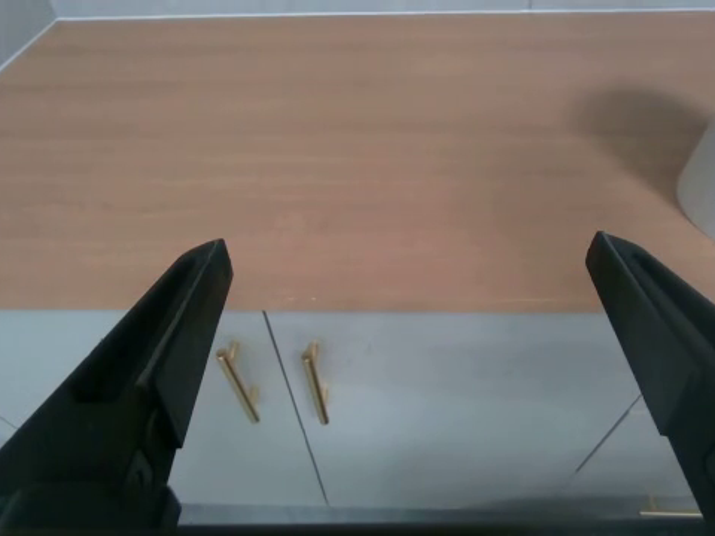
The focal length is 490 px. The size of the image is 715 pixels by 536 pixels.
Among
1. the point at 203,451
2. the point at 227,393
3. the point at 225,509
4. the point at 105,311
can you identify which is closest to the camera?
the point at 105,311

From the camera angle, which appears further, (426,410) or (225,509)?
(225,509)

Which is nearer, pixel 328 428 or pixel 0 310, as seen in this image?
pixel 0 310

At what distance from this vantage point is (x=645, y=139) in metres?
0.555

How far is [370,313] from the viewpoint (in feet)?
1.378

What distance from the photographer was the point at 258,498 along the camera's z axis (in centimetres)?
106.6

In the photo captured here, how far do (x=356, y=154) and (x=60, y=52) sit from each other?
49.6 cm

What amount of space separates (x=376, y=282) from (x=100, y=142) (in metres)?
0.376

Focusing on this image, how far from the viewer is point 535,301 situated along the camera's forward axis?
1.330 feet

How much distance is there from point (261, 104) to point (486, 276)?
0.367m

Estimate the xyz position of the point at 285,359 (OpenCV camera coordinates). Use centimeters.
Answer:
(-7.4, 9.5, 50.8)

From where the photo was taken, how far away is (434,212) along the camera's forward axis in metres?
0.477

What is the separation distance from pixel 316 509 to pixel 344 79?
3.089 ft

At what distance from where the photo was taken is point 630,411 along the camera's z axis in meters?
0.608

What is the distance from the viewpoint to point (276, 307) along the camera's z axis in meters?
0.414

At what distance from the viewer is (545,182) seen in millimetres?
504

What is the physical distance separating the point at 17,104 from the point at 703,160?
78.4 cm

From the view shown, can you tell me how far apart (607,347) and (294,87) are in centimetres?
48.6

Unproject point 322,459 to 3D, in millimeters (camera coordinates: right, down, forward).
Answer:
(-57, 320, 811)

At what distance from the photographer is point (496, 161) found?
1.734ft

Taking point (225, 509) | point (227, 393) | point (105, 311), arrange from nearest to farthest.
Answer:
1. point (105, 311)
2. point (227, 393)
3. point (225, 509)

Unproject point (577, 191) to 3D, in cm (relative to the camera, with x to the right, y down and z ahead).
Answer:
(22.9, -8.0, 49.4)

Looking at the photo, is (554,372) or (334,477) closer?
(554,372)
